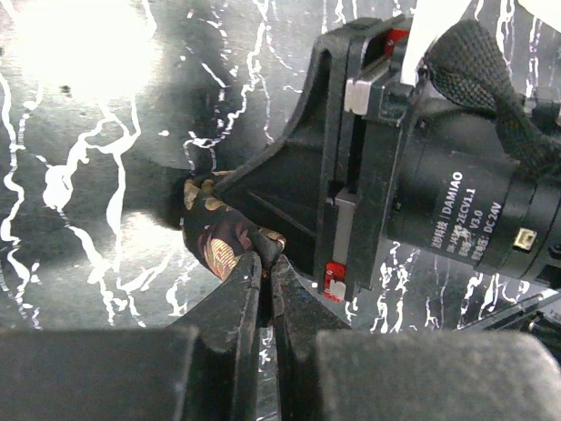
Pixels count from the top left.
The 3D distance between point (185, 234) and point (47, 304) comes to 7.6 cm.
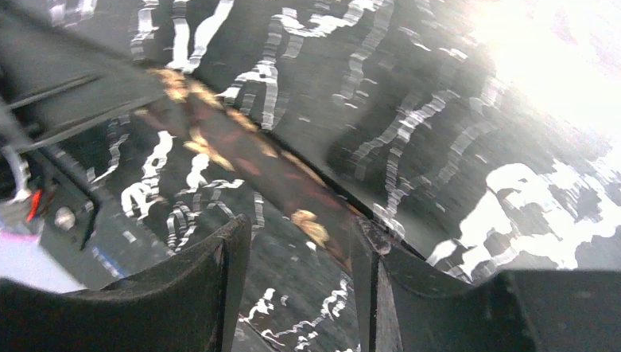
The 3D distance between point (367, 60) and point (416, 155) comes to 5.7 cm.
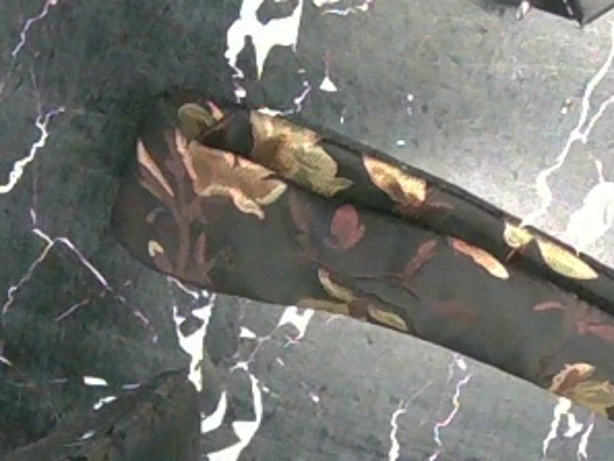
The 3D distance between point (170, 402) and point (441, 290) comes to 12.8 cm.
